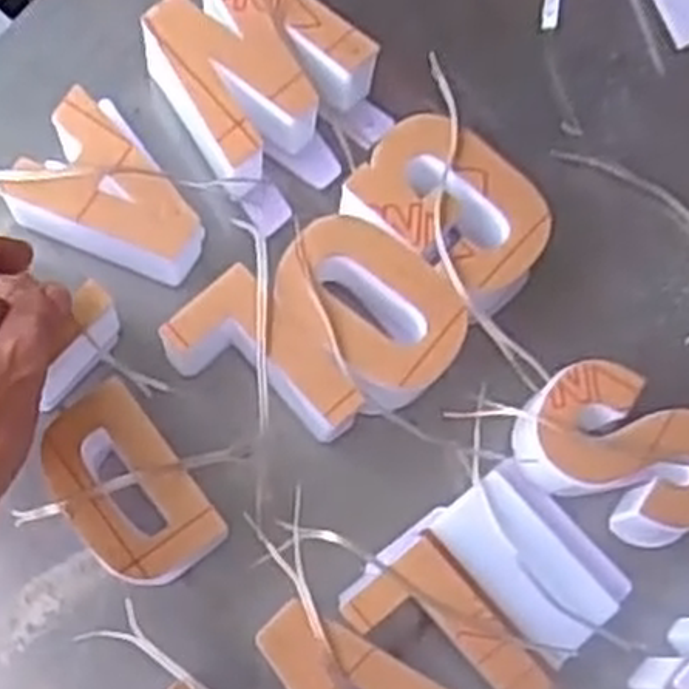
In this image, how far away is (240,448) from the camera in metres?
0.529

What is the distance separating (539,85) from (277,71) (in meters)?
0.140

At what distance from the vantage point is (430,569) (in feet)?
1.563

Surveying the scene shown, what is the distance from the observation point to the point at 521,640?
0.494 meters

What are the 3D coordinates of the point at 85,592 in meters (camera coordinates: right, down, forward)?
(-0.119, 0.114, 0.511)

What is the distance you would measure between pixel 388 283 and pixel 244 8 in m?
0.142

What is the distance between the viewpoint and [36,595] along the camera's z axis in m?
0.506

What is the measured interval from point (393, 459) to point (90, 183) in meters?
0.184

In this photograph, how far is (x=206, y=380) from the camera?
537mm

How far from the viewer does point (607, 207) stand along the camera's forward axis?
57.2 centimetres

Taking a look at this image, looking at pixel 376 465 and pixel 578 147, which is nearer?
pixel 376 465

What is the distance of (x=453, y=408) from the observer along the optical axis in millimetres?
524

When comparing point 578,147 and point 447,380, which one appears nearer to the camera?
point 447,380

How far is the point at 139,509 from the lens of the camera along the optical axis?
486 mm

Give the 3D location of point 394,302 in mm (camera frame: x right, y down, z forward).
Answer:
(21, -18, 516)

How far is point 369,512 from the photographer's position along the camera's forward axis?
52.1 cm

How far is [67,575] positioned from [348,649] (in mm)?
138

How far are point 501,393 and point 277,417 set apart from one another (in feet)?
0.330

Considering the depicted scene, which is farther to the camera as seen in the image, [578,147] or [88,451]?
[578,147]

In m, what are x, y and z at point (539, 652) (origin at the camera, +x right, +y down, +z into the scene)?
(0.083, 0.132, 0.492)

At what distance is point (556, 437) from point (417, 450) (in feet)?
0.198
